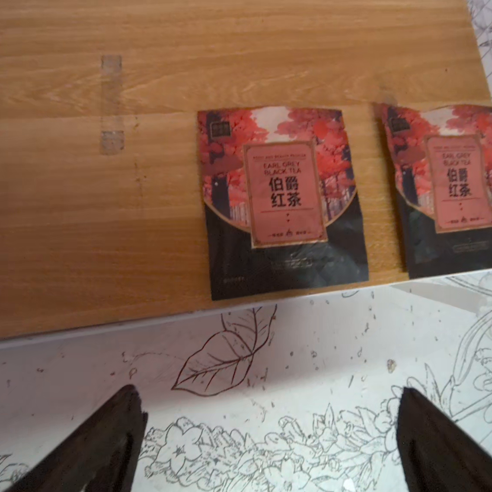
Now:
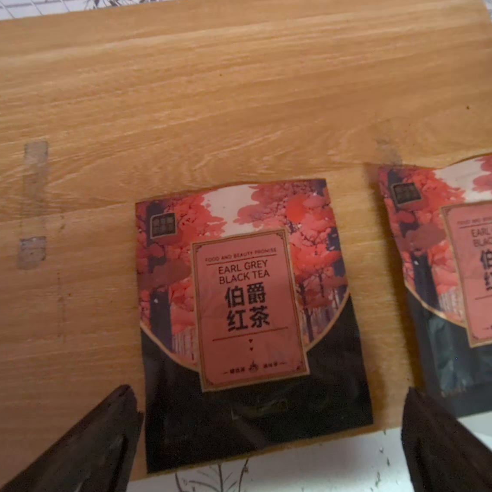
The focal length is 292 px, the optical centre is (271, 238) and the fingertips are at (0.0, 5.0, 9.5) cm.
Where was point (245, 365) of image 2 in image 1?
[283, 232]
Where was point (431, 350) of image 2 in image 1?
[410, 233]
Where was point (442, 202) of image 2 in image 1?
[424, 133]
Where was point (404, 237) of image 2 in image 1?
[397, 155]
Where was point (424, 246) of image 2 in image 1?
[410, 162]
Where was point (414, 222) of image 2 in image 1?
[404, 145]
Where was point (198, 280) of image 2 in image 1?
[248, 171]
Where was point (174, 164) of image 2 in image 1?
[225, 86]
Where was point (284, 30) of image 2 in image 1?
out of view
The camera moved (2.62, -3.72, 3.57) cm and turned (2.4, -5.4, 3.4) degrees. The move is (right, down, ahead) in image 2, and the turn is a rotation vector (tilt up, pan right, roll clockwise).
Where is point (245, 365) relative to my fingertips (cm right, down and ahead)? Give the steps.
Match in image 1: (283, 232)
Lens distortion: small
Corrected for the turn = (283, 232) rotated by (-2.4, 5.4, -3.4) degrees = (311, 243)
Disparity in y = 243 − 365 = -122 px
Pixels from centre = 243 − 238 = 5 px
Depth = (focal length × move down − pixels from centre × move ahead) / disparity = (292 × (-3.72) − 5 × 3.57) / (-122) = (-1086.24 − 17.85) / (-122) = -1104.09 / (-122) = 9.0 cm
Right of the camera ≈ -0.8 cm
Down from the camera ≈ 3.7 cm
From the fingertips = (right, down, depth) − fingertips = (-0.8, 3.7, 9.0) − (0.0, 5.0, 9.5) = (-0.8, -1.3, -0.5) cm
Would closing now pinch that exact spot? maybe
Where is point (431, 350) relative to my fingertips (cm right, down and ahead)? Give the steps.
Match in image 1: (410, 233)
Lens distortion: small
Corrected for the turn = (410, 233) rotated by (-2.4, 5.4, -3.4) degrees = (445, 236)
Disparity in y = 236 − 350 = -114 px
Pixels from centre = 236 − 238 = -2 px
Depth = (focal length × move down − pixels from centre × move ahead) / disparity = (292 × (-3.72) − (-2) × 3.57) / (-114) = (-1086.24 − (-7.14)) / (-114) = -1079.1 / (-114) = 9.5 cm
Right of the camera ≈ 5.2 cm
Down from the camera ≈ 3.4 cm
From the fingertips = (right, down, depth) − fingertips = (5.2, 3.4, 9.5) − (0.0, 5.0, 9.5) = (5.2, -1.6, 0.0) cm
Would closing now pinch that exact spot? no
